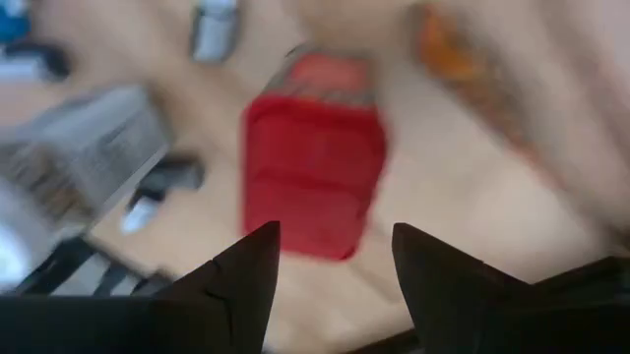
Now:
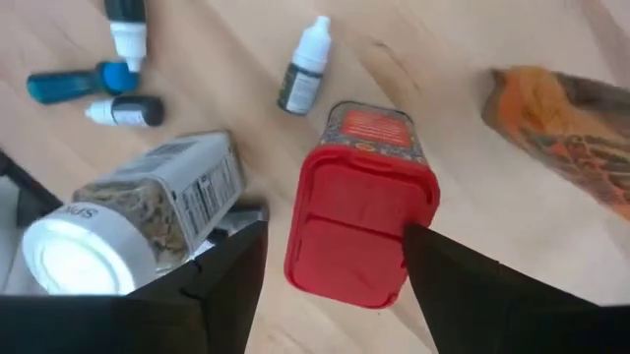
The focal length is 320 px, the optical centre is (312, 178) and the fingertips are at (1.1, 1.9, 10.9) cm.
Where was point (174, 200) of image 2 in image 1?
[71, 162]
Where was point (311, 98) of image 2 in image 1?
[227, 43]
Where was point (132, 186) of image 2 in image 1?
[12, 151]
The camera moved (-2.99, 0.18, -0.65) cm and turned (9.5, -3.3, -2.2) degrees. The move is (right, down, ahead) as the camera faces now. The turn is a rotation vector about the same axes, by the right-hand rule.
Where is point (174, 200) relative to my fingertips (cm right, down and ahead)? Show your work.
In image 1: (71, 162)
Lens distortion: small
Corrected for the turn = (71, 162) rotated by (-9.5, 3.3, 2.2) degrees = (98, 206)
Parallax in x = 98 - 174 = -76 px
Pixels from centre = 98 - 312 = -214 px
Depth = (focal length * move right - pixels from centre * move ahead) / parallax = (320 * (-2.99) - (-214) * (-0.65)) / (-76) = (-956.8 - 139.1) / (-76) = -1095.9 / (-76) = 14.4 cm
Right of the camera = (x - centre x) * depth / focal length = (174 - 312) * 14.4 / 320 = -6.2 cm
Down from the camera = (y - centre y) * depth / focal length = (200 - 178) * 14.4 / 320 = 1.0 cm
Offset = (right, down, depth) - fingertips = (-6.2, 1.0, 14.4) - (1.1, 1.9, 10.9) = (-7.3, -0.9, 3.5) cm
Would the fingertips close on that exact spot? no
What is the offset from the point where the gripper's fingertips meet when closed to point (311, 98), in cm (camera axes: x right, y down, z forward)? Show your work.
In image 1: (227, 43)
Lens distortion: small
Corrected for the turn = (227, 43) rotated by (-9.5, 3.3, 2.2) degrees = (254, 101)
Parallax in x = 254 - 311 = -57 px
Pixels from centre = 254 - 312 = -58 px
Depth = (focal length * move right - pixels from centre * move ahead) / parallax = (320 * (-2.99) - (-58) * (-0.65)) / (-57) = (-956.8 - 37.7) / (-57) = -994.5 / (-57) = 17.4 cm
Right of the camera = (x - centre x) * depth / focal length = (311 - 312) * 17.4 / 320 = -0.1 cm
Down from the camera = (y - centre y) * depth / focal length = (98 - 178) * 17.4 / 320 = -4.3 cm
Offset = (right, down, depth) - fingertips = (-0.1, -4.3, 17.4) - (1.1, 1.9, 10.9) = (-1.2, -6.2, 6.5) cm
Would the fingertips close on that exact spot? no
